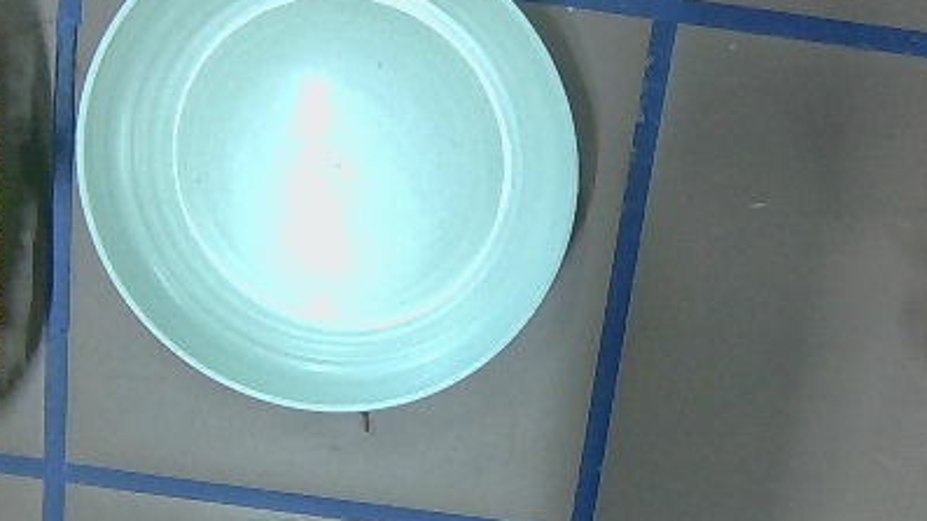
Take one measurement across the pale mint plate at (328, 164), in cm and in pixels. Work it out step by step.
Actual size ≈ 19.4 cm
Edges: (78, 161), (575, 161)
Apparent size = 575 - 78 = 497 px
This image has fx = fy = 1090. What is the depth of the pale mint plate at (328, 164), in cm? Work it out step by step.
Depth = focal length · actual size / apparent size = 1090 · 19.4 / 497 = 42.5 cm
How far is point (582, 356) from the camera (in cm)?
47.1
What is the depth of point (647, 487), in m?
0.49
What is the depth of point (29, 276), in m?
0.47
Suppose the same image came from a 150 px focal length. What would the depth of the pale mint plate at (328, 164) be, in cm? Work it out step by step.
Depth = focal length · actual size / apparent size = 150 · 19.4 / 497 = 5.9 cm
